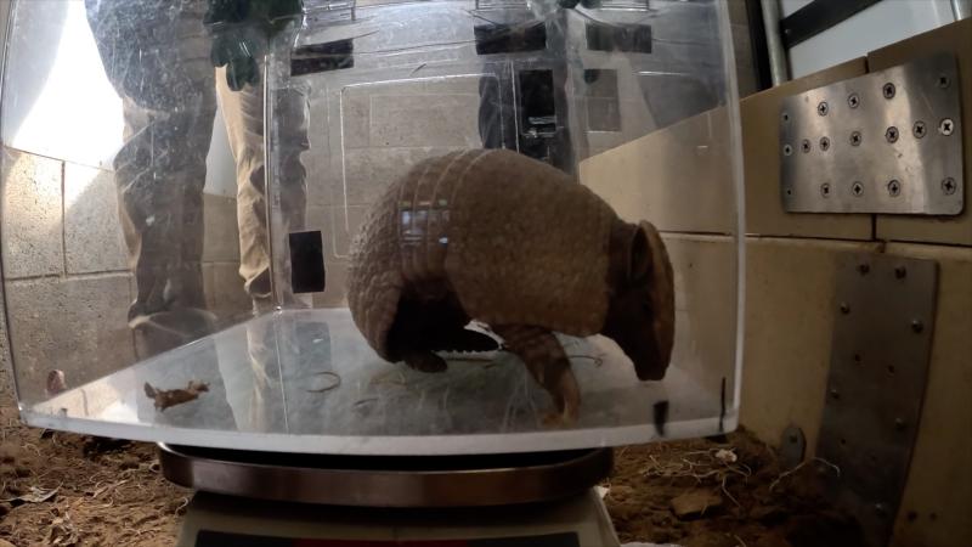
[INFO] deeper object, the concrete block at (x=769, y=164) vs the armadillo shell at (x=487, y=244): the concrete block
[INFO] the metal scale rim at (x=389, y=477) depth from viewpoint: 0.50 meters
[INFO] distance from the concrete block at (x=769, y=164) to the armadillo shell at (x=487, y=244): 0.39 meters
[INFO] the spot at pixel (x=942, y=173) z distance from camera: 0.57 meters
[INFO] distance from the spot at pixel (x=942, y=173) to the metal scale rim at (x=389, y=477): 0.48 meters
[INFO] the spot at pixel (x=150, y=24) depth value: 0.79 meters
[INFO] the spot at pixel (x=57, y=49) camera range: 0.75 meters
